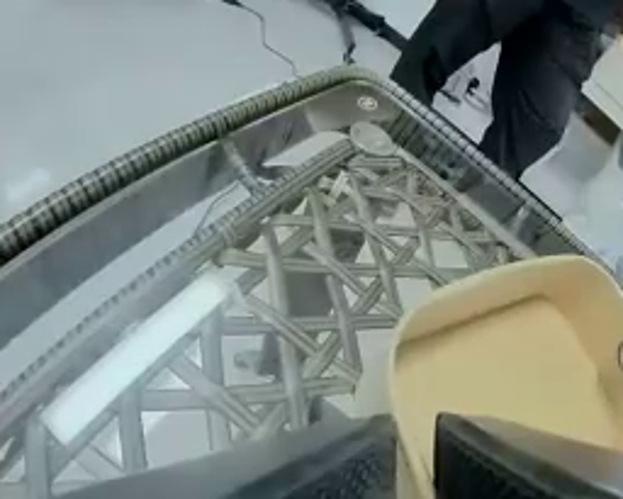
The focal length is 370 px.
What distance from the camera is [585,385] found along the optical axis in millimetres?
166

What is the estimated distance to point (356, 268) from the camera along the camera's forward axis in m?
0.193

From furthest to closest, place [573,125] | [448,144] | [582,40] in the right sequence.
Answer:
1. [573,125]
2. [582,40]
3. [448,144]

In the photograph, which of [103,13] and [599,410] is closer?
[599,410]

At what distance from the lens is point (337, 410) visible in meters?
0.151

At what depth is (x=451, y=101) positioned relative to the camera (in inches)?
51.58

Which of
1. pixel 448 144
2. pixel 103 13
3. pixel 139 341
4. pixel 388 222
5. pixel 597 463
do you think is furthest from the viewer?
pixel 103 13

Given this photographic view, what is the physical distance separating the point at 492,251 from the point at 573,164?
159.9 centimetres

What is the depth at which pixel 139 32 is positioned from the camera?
1.254 m

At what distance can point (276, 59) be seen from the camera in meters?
1.398

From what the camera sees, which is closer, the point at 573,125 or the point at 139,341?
the point at 139,341

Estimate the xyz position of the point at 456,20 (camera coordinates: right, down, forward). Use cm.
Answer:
(27.0, -46.8, 62.3)

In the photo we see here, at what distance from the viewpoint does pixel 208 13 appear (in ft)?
4.760

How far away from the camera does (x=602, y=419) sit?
156 millimetres

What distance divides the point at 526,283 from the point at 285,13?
1892mm

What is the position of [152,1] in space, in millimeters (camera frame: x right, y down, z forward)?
(-725, -1025, 1388)

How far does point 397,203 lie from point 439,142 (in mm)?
78

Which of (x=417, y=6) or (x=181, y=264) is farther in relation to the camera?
(x=417, y=6)

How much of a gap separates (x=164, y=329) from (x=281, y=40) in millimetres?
1640

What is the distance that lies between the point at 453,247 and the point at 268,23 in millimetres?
1696

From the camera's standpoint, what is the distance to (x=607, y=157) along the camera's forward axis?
4.856ft

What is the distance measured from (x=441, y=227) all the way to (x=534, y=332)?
0.090 meters

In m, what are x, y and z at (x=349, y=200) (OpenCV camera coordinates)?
(0.022, -0.029, 0.216)
